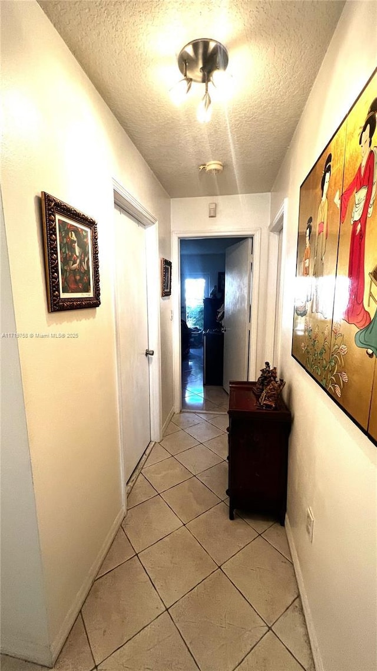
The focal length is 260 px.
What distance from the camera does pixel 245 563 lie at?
1387mm

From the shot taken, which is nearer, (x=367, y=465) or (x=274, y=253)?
(x=367, y=465)

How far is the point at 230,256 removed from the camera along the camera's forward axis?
3.39 metres

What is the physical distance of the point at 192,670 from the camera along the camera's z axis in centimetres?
99

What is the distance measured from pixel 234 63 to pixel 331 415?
147 centimetres

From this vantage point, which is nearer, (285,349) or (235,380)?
(285,349)

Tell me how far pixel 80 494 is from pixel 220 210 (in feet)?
8.45

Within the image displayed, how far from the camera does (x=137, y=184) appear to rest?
1.79 metres

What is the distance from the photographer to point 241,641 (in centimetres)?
107

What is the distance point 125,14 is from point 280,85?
0.72 m

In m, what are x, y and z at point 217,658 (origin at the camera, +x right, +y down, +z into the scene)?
(0.11, 1.24, 1.02)

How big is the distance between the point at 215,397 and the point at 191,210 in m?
2.30

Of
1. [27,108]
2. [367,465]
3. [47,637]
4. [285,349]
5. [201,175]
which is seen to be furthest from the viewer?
[201,175]

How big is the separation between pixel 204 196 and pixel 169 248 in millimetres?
614

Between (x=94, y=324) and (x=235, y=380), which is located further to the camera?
(x=235, y=380)

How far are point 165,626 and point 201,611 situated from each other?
16 cm

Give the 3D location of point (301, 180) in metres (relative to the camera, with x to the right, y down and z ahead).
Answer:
(0.59, -0.81, 1.39)

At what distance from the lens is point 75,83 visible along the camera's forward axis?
3.55 feet

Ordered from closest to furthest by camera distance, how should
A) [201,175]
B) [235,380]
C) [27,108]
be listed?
[27,108], [201,175], [235,380]

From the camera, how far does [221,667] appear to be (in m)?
0.99

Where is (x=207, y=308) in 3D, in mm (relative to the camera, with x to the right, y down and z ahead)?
(314, -464, 4488)

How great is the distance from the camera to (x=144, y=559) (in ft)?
4.62

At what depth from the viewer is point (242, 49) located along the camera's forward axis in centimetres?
105
